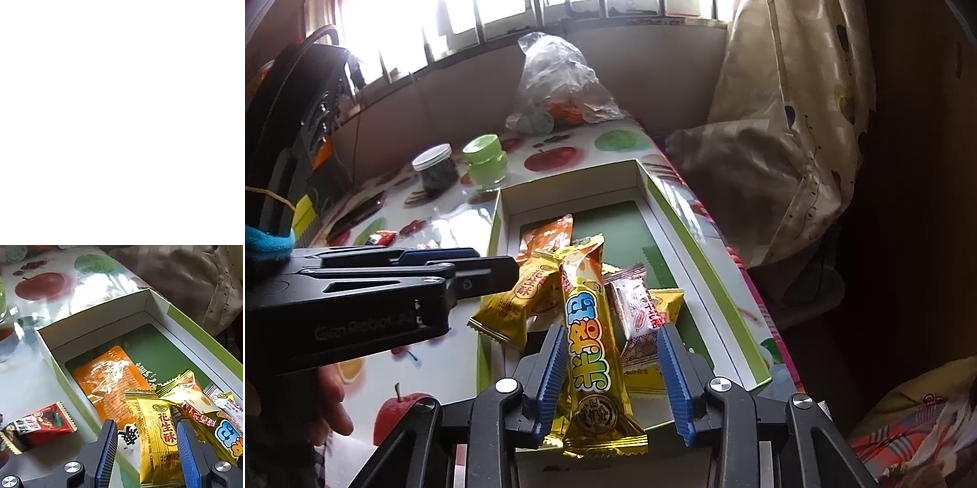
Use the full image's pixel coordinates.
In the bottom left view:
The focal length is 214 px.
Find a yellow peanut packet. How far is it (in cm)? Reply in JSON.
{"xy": [159, 445], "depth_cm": 13.6}
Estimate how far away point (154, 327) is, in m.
0.261
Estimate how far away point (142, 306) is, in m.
0.268
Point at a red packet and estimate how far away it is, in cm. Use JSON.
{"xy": [42, 425], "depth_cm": 15.4}
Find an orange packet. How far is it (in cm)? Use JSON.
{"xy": [108, 382], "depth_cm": 19.3}
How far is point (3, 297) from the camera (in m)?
0.219
